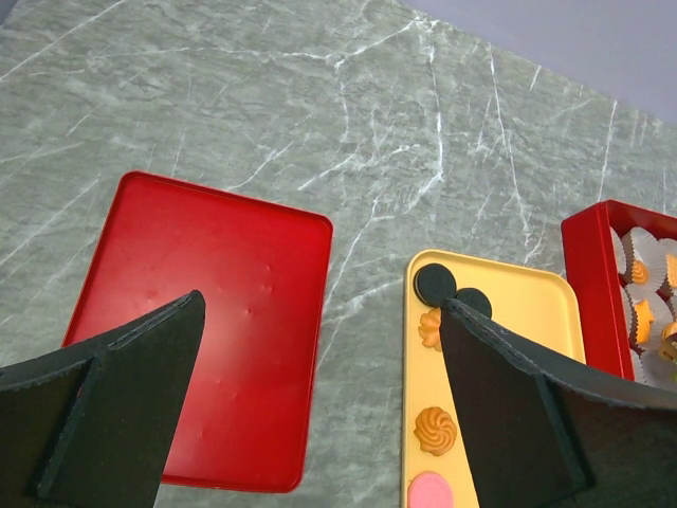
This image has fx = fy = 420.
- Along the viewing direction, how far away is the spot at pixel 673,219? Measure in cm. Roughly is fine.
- It's 52 cm away.
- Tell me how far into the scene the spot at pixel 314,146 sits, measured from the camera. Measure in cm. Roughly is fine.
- Approximately 45 cm.
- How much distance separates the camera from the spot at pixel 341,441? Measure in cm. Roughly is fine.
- Around 36 cm.
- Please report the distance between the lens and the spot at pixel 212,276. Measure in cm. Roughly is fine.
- Approximately 37 cm.
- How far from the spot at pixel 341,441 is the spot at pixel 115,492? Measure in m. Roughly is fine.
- They're about 0.29 m apart.
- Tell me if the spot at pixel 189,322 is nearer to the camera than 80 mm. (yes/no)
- no
